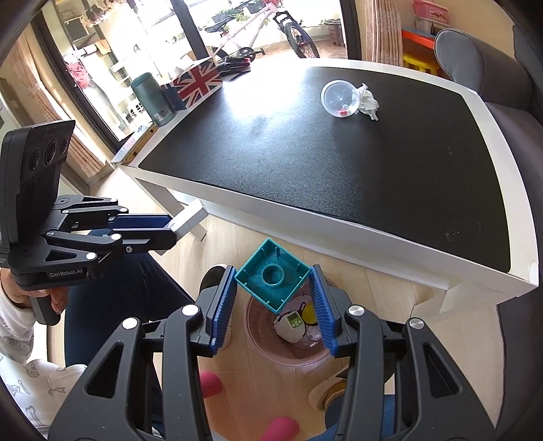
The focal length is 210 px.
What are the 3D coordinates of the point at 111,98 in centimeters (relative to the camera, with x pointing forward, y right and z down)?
(174.1, -206.0, -155.9)

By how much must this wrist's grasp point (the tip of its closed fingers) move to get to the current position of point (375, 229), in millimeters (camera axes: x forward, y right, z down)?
(54, 99, -27)

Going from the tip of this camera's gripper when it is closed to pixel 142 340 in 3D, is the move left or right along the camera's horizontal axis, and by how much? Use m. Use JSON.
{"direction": "left", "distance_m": 0.051}

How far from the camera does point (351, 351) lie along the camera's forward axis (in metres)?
0.06

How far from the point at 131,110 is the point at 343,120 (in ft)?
9.92

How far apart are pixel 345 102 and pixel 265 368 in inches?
26.24

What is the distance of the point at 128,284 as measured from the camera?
231 mm

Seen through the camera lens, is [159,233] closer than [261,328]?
Yes

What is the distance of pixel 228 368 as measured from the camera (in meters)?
0.52

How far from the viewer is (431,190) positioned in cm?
18.5

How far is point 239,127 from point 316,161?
169 mm

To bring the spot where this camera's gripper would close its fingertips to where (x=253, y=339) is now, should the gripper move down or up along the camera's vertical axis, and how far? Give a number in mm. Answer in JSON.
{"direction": "down", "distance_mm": 206}

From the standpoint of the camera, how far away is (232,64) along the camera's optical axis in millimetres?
531

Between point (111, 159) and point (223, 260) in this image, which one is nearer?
point (223, 260)

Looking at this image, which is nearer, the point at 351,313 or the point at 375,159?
the point at 351,313

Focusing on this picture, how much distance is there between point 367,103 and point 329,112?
66mm

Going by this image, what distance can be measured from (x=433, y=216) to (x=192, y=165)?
33.7 centimetres

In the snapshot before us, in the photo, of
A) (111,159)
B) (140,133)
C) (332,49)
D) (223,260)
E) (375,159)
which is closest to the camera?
(375,159)

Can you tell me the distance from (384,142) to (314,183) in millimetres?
122

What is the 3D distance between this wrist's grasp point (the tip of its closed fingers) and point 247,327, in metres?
0.32

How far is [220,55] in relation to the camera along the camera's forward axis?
4.140 ft

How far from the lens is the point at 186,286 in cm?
70.8

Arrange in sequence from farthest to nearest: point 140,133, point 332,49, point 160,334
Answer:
1. point 332,49
2. point 140,133
3. point 160,334

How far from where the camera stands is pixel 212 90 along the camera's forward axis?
505 mm

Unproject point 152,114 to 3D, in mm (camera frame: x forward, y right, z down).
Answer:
(430, -309, -276)

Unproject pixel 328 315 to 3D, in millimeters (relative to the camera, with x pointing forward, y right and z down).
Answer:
(77, 23, 39)

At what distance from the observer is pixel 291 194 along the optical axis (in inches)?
9.06
